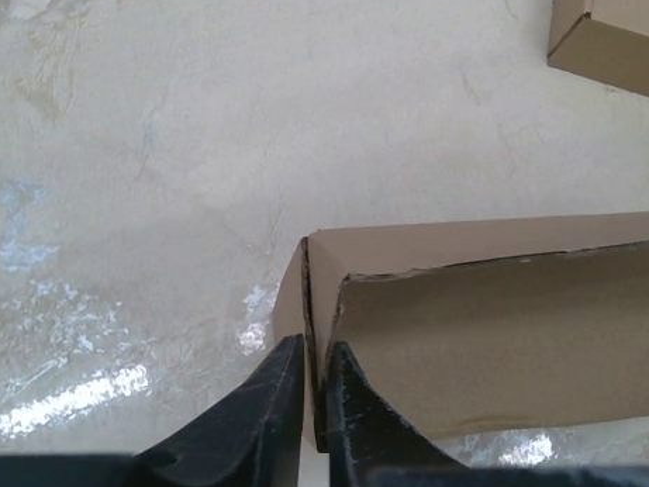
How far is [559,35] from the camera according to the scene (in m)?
0.385

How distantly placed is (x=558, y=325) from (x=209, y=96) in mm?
276

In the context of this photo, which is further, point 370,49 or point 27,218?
point 370,49

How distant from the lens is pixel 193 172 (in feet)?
1.141

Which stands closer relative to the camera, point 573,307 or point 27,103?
point 573,307

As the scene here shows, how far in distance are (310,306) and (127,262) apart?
8.27 inches

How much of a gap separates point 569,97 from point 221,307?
29.0 centimetres

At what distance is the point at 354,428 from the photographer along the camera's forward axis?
0.085 metres

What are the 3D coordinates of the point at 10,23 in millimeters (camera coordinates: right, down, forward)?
(-199, -139, 356)

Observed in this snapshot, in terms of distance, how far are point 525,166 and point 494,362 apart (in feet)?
0.849

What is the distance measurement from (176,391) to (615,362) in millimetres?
236

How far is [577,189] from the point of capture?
15.00 inches

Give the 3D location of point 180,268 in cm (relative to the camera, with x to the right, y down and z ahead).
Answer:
(-8.6, 1.5, 33.2)

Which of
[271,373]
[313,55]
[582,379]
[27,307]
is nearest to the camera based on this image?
[271,373]

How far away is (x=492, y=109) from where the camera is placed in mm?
387

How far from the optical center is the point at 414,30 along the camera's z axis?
0.395 m

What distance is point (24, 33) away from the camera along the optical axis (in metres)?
0.356

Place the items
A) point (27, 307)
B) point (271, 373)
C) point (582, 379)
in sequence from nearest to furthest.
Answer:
point (271, 373) → point (582, 379) → point (27, 307)

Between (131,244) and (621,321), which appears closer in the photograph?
(621,321)

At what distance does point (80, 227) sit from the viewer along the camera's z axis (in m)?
0.330

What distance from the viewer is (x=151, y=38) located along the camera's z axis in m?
0.366

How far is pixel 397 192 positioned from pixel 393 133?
4.2 centimetres

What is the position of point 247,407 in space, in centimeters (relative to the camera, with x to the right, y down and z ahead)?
(-1.3, 2.8, 9.5)
